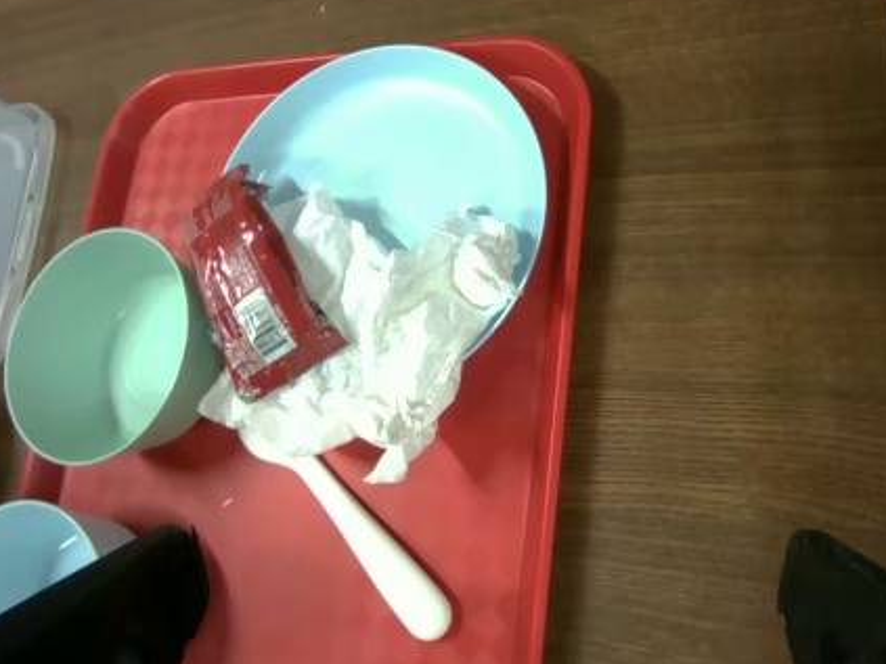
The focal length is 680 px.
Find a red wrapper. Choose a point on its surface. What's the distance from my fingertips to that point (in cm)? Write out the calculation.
Where the fingertips would meet: at (485, 560), depth ≈ 9.5 cm
Red wrapper: at (277, 334), depth ≈ 31.0 cm
Ahead = object depth - fingertip depth = 31.0 - 9.5 = 21.5 cm
Right of the fingertips ≈ -9.6 cm
Down from the fingertips ≈ -2.4 cm
Straight-line distance = sqrt(ahead^2 + right^2 + down^2) = sqrt(21.5^2 + (-9.6)^2 + (-2.4)^2) = 23.7 cm
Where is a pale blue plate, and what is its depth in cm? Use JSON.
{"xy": [399, 126], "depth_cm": 35.8}
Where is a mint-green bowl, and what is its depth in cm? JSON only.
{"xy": [114, 355], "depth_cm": 38.4}
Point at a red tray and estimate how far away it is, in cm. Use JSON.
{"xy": [300, 629], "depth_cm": 31.3}
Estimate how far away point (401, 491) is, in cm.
31.4
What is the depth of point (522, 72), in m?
0.342
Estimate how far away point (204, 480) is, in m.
0.348
